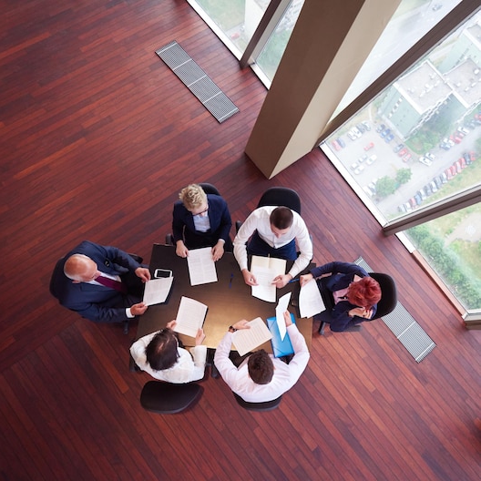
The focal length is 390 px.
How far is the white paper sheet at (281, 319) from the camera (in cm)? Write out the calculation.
Edges: (287, 292), (281, 340)
Physical size ≈ 37.3 cm
Apparent size = √((287 − 281)² + (340 − 292)²) = 48 px
Depth = focal length × physical size / apparent size = 390 × 37.3 / 48 = 303.1 cm
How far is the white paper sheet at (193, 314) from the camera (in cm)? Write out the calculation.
Edges: (195, 300), (185, 335)
Physical size ≈ 28.4 cm
Apparent size = √((195 − 185)² + (335 − 300)²) = 36 px
Depth = focal length × physical size / apparent size = 390 × 28.4 / 36 = 307.7 cm
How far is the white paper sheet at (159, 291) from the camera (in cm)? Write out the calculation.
Edges: (143, 291), (170, 291)
Physical size ≈ 20.8 cm
Apparent size = 170 − 143 = 27 px
Depth = focal length × physical size / apparent size = 390 × 20.8 / 27 = 300.4 cm
